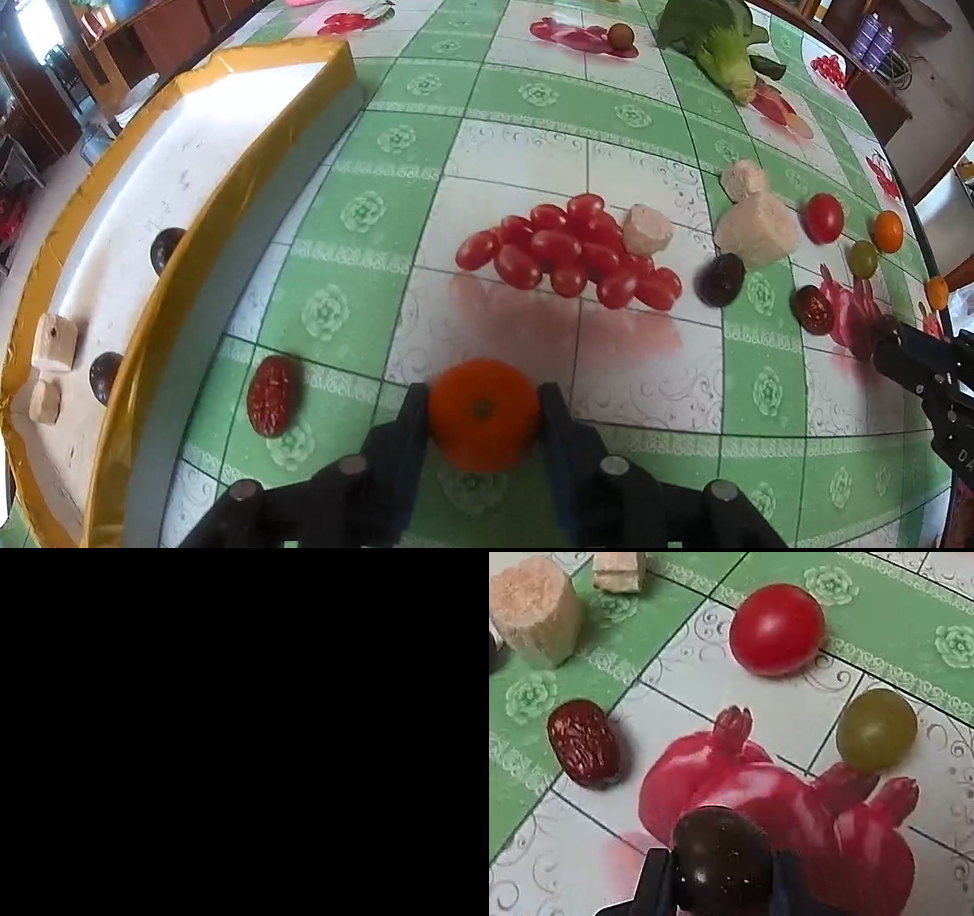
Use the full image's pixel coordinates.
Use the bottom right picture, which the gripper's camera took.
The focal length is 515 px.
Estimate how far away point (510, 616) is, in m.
0.16
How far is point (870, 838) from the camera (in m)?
0.15
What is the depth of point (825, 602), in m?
0.19
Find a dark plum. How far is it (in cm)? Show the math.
Location: (723, 864)
Edges: (676, 866), (771, 862)
Span in the image = √((771 - 676)² + (866 - 862)²) = 95 px
True span ≈ 2.2 cm
Distance = focal length · true span / span in the image = 515 · 2.2 / 95 = 11.9 cm
